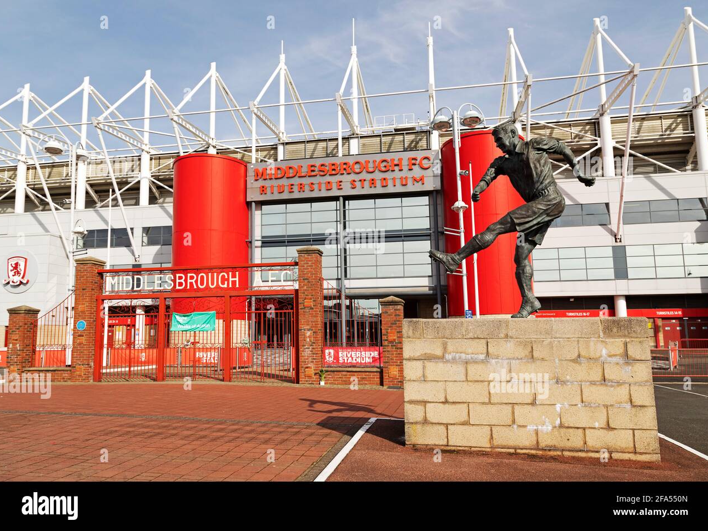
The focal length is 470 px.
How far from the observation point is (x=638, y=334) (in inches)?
214

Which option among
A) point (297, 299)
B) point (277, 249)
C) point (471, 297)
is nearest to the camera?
point (297, 299)

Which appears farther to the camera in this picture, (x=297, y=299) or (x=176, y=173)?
(x=176, y=173)

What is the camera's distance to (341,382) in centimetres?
1345

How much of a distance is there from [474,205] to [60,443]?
23248 millimetres

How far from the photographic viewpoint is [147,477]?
15.5 feet

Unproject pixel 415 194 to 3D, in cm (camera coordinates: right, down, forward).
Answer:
(386, -448, 2970)

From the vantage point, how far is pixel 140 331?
26224 mm

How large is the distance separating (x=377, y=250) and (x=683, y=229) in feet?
59.6

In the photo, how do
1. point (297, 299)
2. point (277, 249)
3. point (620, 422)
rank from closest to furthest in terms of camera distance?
point (620, 422) → point (297, 299) → point (277, 249)

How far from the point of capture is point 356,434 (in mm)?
6703

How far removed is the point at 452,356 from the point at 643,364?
2.15 meters

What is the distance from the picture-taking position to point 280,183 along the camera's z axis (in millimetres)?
30242

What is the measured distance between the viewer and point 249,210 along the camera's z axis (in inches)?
1222

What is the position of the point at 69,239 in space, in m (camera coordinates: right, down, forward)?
(-19.10, -1.74, 31.59)

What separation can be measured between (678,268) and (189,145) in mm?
36629

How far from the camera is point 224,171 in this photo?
95.6 feet

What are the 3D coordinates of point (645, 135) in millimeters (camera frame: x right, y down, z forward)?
(19614, -8727, 31576)

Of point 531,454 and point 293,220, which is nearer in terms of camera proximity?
point 531,454

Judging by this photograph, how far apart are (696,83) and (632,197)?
9027 mm

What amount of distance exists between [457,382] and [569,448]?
144cm

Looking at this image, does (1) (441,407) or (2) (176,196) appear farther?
(2) (176,196)

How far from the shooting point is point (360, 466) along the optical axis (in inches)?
201
